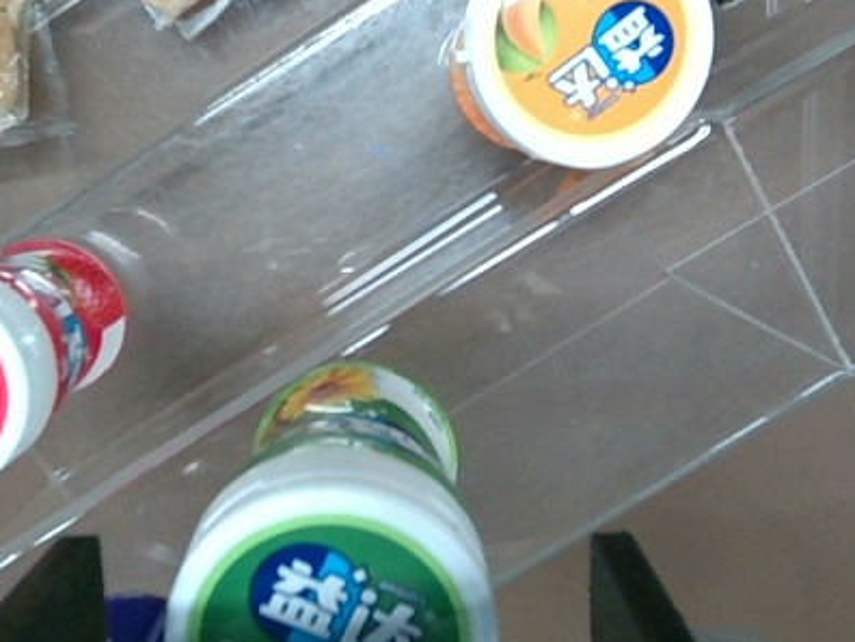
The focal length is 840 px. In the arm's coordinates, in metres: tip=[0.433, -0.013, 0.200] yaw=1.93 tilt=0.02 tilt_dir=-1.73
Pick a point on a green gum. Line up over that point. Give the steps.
Green gum: pixel (333, 614)
Where the gripper would land: (354, 542)
Gap right in the image: about -0.002 m
Gap up in the image: about -0.002 m
Image right, in the arm's axes = (cos(yaw), sin(yaw)) = (cos(1.93), sin(1.93)) = (-0.352, 0.936)
Image up, in the arm's axes = (-sin(yaw), cos(yaw)) = (-0.936, -0.352)
Move = gap right * image right + gap up * image up = -0.002 * (-0.352, 0.936) + (-0.002) * (-0.936, -0.352) = (0.003, -0.001) m
Target = tip + move = (0.433, -0.013) + (0.003, -0.001) = (0.436, -0.014) m
Distance to move = sqrt(0.003^2 + (-0.001)^2) = 0.003 m
Lined up before moving (within 0.02 m)? 0.003 < 0.02, so yes
